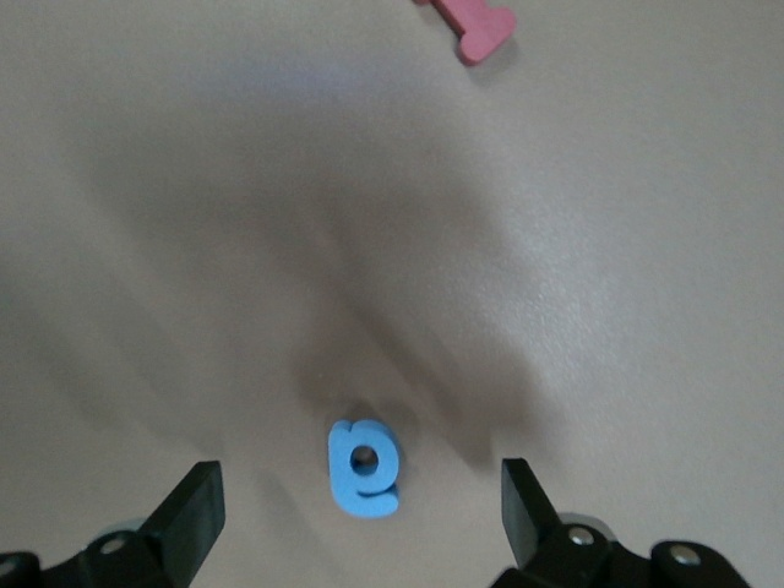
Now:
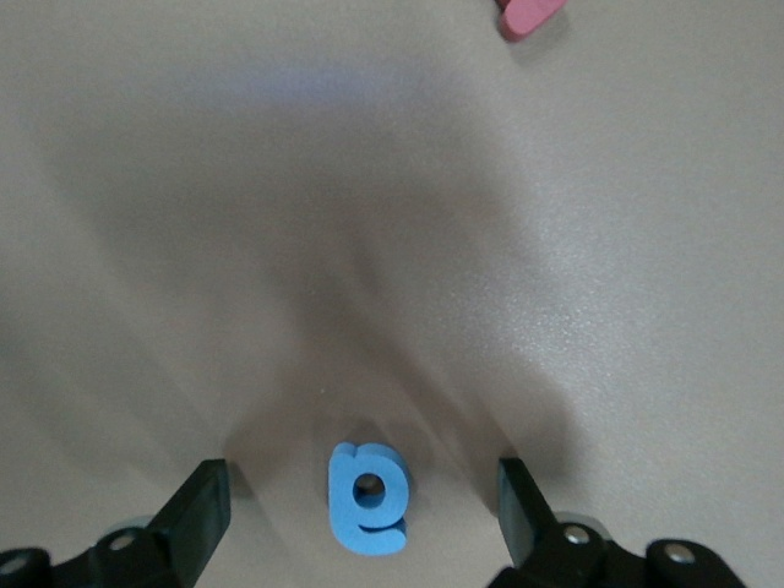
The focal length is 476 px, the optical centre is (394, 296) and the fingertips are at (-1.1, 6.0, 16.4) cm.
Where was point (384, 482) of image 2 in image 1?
[377, 453]
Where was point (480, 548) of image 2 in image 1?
[465, 509]
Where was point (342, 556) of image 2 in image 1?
[343, 519]
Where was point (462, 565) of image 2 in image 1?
[450, 525]
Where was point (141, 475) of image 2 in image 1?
[156, 442]
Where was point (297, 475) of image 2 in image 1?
[299, 448]
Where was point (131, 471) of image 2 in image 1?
[148, 435]
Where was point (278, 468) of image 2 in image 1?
[284, 443]
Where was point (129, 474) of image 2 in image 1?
[145, 438]
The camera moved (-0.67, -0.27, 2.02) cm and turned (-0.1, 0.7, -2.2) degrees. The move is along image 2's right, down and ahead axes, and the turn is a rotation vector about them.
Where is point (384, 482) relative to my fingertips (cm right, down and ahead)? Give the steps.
In image 1: (377, 453)
Lens distortion: small
Without the rotation = (377, 453) rotated by (0.1, -0.7, 2.2) degrees = (365, 451)
Shift in y = 451 - 482 = -31 px
Pixels from centre = 451 - 296 = 155 px
Depth = (focal length * move down - pixels from centre * move ahead) / shift = (476 * (-0.27) - 155 * 2.02) / (-31) = (-128.52 - 313.1) / (-31) = -441.62 / (-31) = 14.2 cm
Right of the camera = (x - centre x) * depth / focal length = (384 - 394) * 14.2 / 476 = -0.3 cm
Down from the camera = (y - centre y) * depth / focal length = (482 - 296) * 14.2 / 476 = 5.5 cm
From the fingertips = (right, down, depth) - fingertips = (-0.3, 5.5, 14.2) - (-1.1, 6.0, 16.4) = (0.8, -0.5, -2.2) cm
Between the fingers? yes
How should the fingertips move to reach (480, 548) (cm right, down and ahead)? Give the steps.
In image 1: (465, 509)
Lens distortion: small
Without the rotation = (465, 509) rotated by (0.1, -0.7, 2.2) degrees = (451, 510)
Shift in y = 510 - 548 = -38 px
Pixels from centre = 510 - 296 = 214 px
Depth = (focal length * move down - pixels from centre * move ahead) / shift = (476 * (-0.27) - 214 * 2.02) / (-38) = (-128.52 - 432.28) / (-38) = -560.8 / (-38) = 14.8 cm
Right of the camera = (x - centre x) * depth / focal length = (480 - 394) * 14.8 / 476 = 2.7 cm
Down from the camera = (y - centre y) * depth / focal length = (548 - 296) * 14.8 / 476 = 7.8 cm
From the fingertips = (right, down, depth) - fingertips = (2.7, 7.8, 14.8) - (-1.1, 6.0, 16.4) = (3.8, 1.8, -1.6) cm
Between the fingers? no
